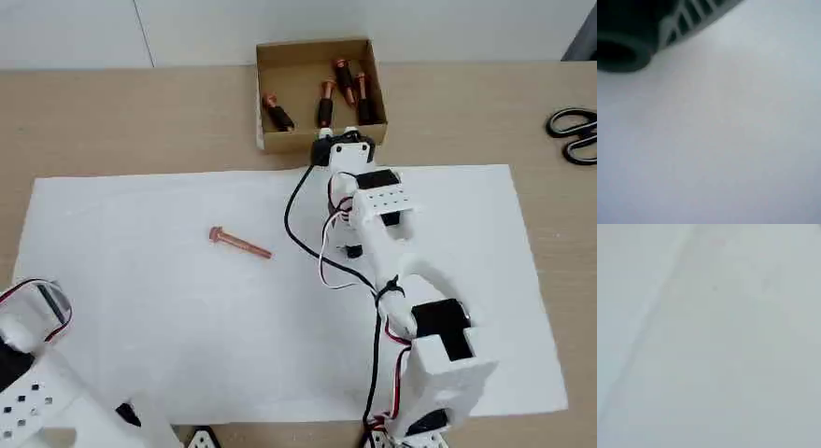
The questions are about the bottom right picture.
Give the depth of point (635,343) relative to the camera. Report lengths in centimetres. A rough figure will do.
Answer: 26 cm
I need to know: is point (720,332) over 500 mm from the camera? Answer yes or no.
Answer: no
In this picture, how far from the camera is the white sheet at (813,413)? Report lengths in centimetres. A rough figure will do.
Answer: 28 cm
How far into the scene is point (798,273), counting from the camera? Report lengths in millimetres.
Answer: 267 mm
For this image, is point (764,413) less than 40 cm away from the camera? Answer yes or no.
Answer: yes
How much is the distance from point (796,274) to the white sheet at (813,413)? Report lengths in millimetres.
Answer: 80 mm
